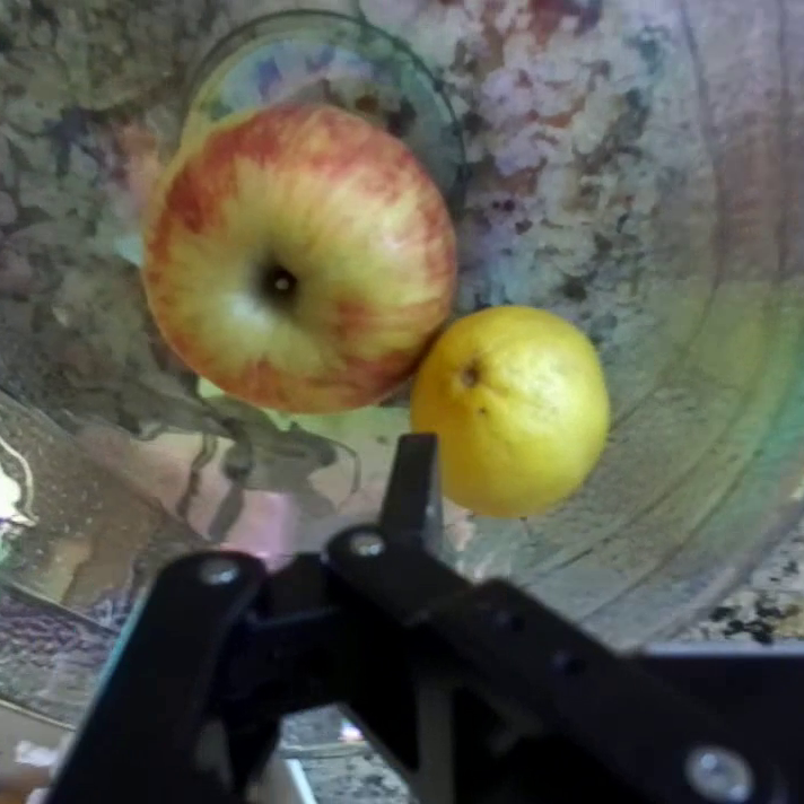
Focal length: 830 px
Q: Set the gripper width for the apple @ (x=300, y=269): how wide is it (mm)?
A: It's about 77 mm across.
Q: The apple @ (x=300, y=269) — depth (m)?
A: That's 0.201 m.
